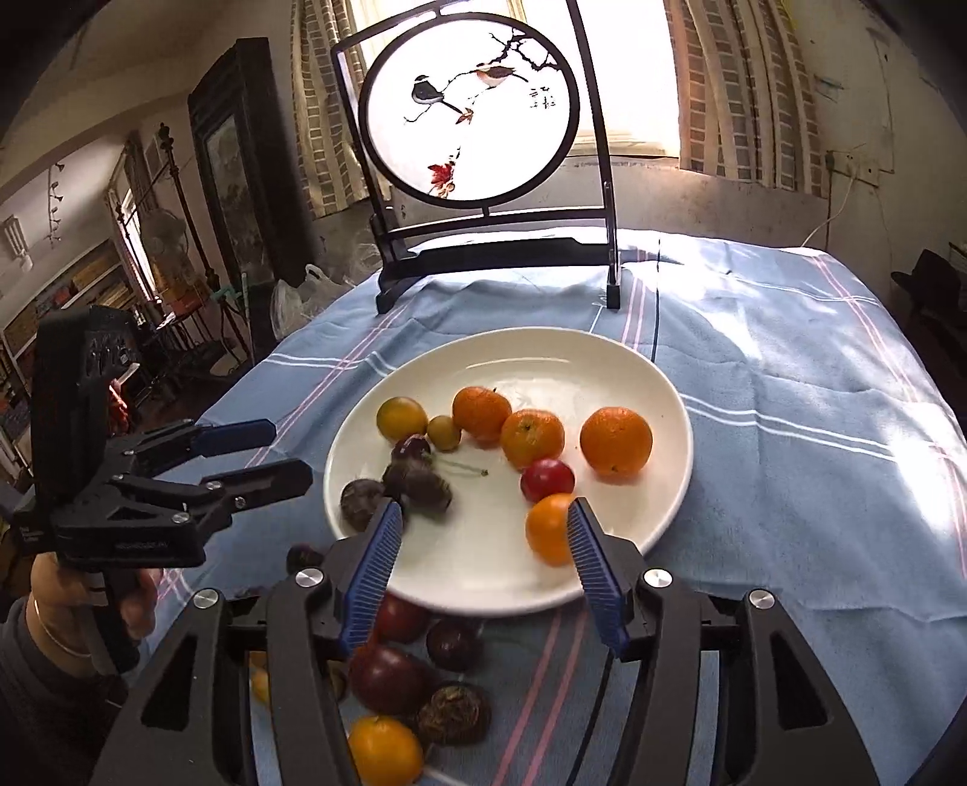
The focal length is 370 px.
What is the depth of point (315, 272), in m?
1.204
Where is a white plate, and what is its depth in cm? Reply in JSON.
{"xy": [475, 563], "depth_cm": 20.5}
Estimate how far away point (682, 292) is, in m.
0.416
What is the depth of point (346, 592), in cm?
7.2
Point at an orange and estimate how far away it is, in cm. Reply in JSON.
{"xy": [616, 435], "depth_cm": 20.7}
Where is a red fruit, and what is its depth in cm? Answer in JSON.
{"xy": [549, 476], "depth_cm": 21.1}
